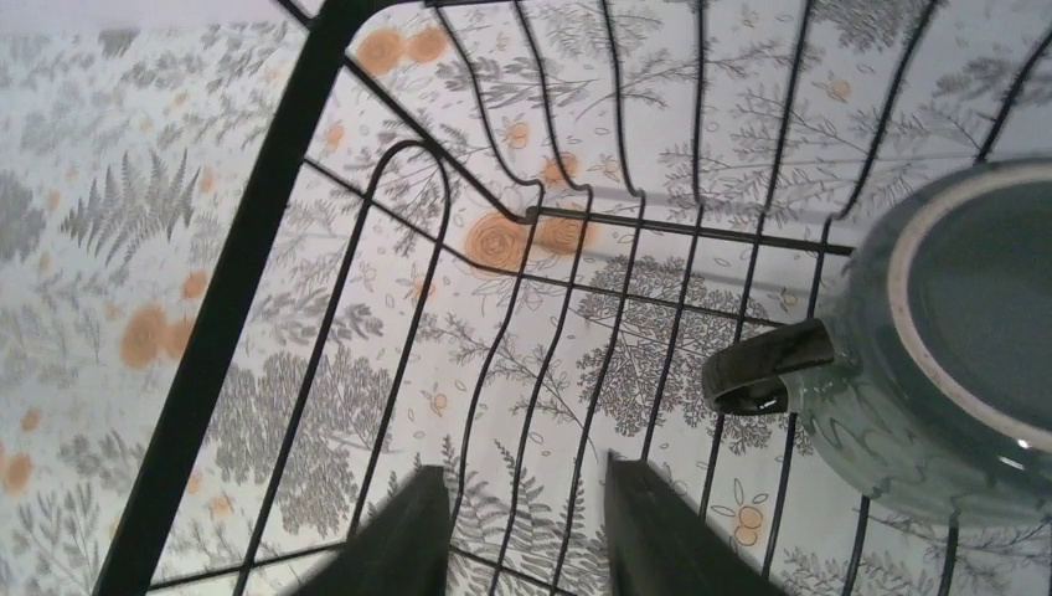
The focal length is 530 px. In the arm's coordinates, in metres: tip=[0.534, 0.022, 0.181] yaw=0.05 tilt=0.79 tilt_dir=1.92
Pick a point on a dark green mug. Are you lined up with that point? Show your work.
Dark green mug: pixel (911, 375)
Where the gripper would land if lowered straight down: (648, 479)
Error right in the picture ~ 0.075 m
Error up in the picture ~ 0.024 m
Picture right, in the arm's axes = (cos(yaw), sin(yaw)) = (cos(0.05), sin(0.05)) = (0.999, 0.050)
Picture up, in the arm's axes = (-sin(yaw), cos(yaw)) = (-0.050, 0.999)
Move = error right * picture right + error up * picture up = 0.075 * (0.999, 0.050) + 0.024 * (-0.050, 0.999) = (0.074, 0.028) m
Target = tip + move = (0.534, 0.022) + (0.074, 0.028) = (0.608, 0.050) m
Length of the move = sqrt(0.074**2 + 0.028**2) = 0.079 m
Lined up (within 0.02 m)? 0.079 >= 0.02, so no
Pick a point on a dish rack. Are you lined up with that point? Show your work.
Dish rack: pixel (133, 558)
Where the gripper would land if lowered straight down: (648, 479)
Error right in the picture ~ -0.122 m
Error up in the picture ~ -0.019 m
Picture right, in the arm's axes = (cos(yaw), sin(yaw)) = (cos(0.05), sin(0.05)) = (0.999, 0.050)
Picture up, in the arm's axes = (-sin(yaw), cos(yaw)) = (-0.050, 0.999)
Move = error right * picture right + error up * picture up = -0.122 * (0.999, 0.050) + (-0.019) * (-0.050, 0.999) = (-0.121, -0.025) m
Target = tip + move = (0.534, 0.022) + (-0.121, -0.025) = (0.413, -0.003) m
Length of the move = sqrt((-0.121)**2 + (-0.025)**2) = 0.124 m
Lined up (within 0.02 m)? 0.124 >= 0.02, so no
